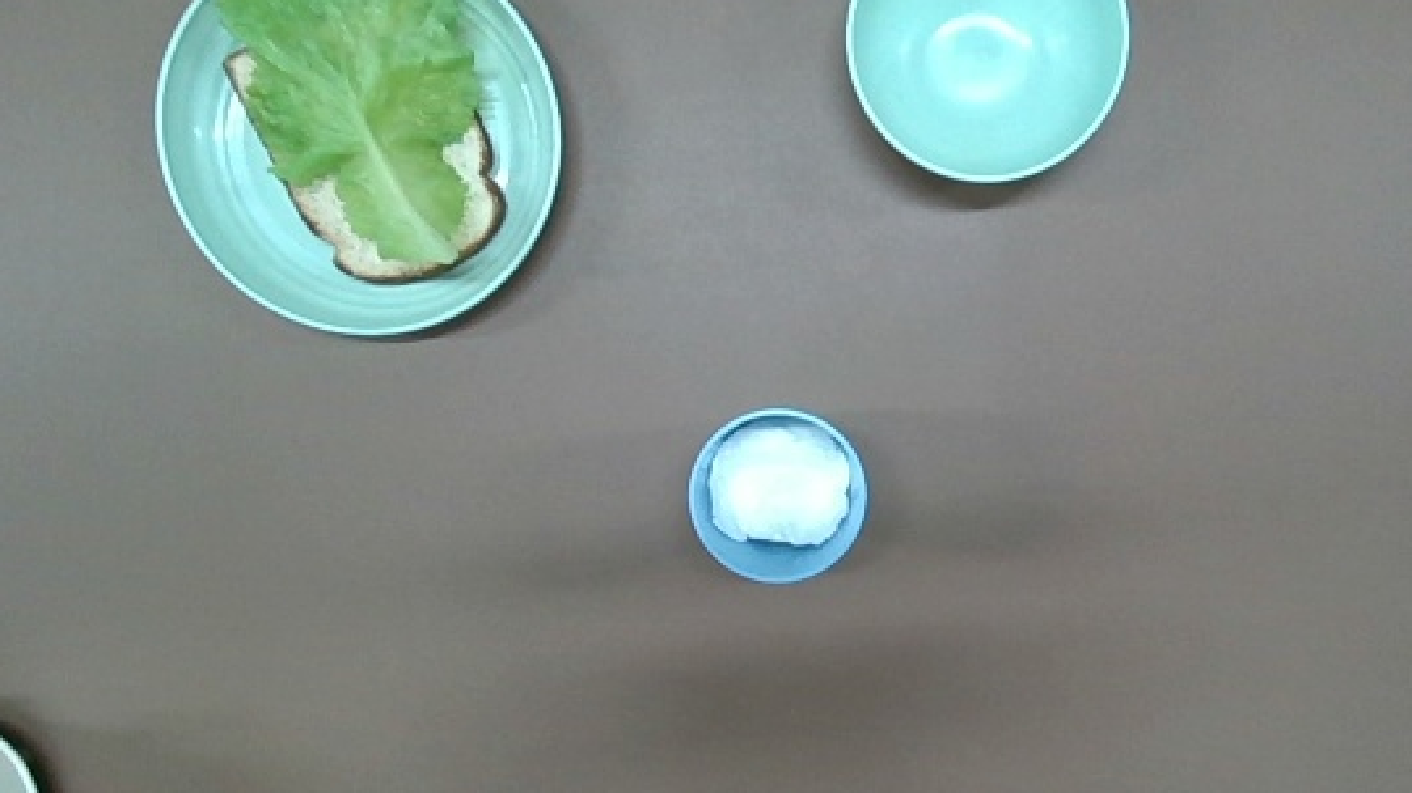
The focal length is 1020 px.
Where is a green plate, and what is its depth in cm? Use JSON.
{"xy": [237, 208], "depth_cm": 51.7}
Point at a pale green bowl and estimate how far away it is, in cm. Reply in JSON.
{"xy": [986, 30], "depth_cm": 52.0}
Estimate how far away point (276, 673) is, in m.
0.56
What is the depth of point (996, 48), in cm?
52.2
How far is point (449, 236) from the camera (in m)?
0.51
